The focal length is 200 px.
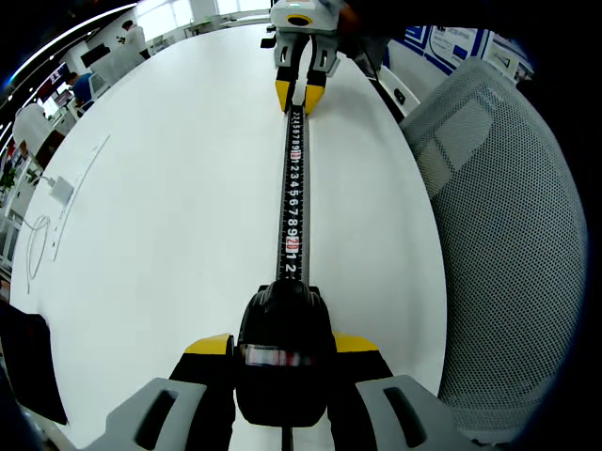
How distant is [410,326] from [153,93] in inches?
27.21

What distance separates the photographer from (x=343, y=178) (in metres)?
0.204

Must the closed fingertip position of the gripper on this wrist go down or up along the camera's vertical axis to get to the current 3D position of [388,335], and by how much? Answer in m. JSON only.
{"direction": "down", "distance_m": 0.028}

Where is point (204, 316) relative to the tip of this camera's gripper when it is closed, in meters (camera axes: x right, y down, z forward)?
(-0.079, 0.009, 0.037)

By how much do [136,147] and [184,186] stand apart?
17.2 centimetres

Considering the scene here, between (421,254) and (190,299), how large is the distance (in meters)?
0.227

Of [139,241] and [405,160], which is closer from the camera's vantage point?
[139,241]

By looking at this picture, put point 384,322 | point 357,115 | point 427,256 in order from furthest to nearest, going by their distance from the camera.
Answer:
point 357,115 → point 427,256 → point 384,322

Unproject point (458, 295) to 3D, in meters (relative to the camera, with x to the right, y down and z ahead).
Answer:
(0.190, 0.066, 0.162)

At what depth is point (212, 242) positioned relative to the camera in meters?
0.177

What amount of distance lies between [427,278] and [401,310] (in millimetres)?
45

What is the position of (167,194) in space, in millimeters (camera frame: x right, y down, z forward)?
(-144, -50, 198)

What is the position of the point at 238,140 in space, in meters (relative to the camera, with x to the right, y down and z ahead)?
(-0.067, -0.123, 0.226)

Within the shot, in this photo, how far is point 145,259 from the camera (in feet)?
0.557

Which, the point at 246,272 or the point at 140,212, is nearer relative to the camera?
the point at 246,272

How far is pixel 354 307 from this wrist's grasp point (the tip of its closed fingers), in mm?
64

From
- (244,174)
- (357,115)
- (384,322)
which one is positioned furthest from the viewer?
(357,115)

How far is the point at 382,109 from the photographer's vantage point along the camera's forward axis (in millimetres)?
264

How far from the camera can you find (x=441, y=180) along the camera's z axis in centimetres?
20.9

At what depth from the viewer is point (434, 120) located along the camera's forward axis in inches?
8.09

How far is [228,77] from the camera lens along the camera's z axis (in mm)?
316

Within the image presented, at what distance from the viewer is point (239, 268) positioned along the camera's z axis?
0.169 m

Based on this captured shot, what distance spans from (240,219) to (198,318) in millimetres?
100

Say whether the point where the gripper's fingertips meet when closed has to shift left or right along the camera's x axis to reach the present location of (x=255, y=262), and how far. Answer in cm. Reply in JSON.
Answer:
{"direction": "left", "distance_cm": 3.5}

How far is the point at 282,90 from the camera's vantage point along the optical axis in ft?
0.699

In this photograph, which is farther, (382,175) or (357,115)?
(357,115)

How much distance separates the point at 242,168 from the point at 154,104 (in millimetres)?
351
